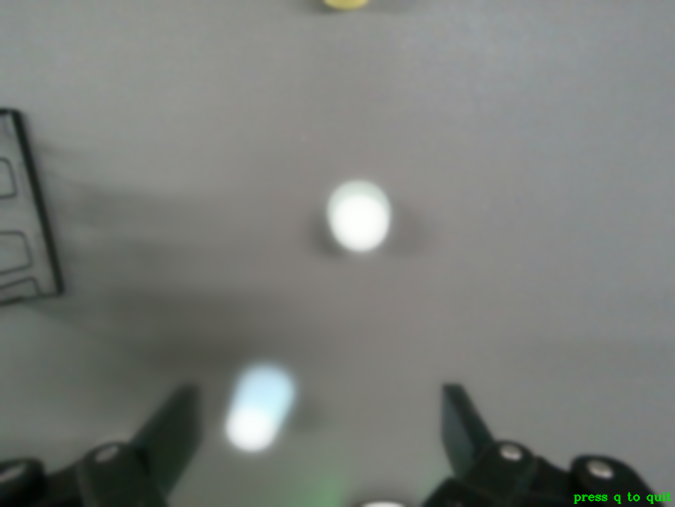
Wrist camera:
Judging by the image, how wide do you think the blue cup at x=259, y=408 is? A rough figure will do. 3 inches
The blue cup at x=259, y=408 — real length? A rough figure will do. 4 inches
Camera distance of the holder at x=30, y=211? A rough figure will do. 20 inches
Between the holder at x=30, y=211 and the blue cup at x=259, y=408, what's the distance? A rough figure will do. 15 inches
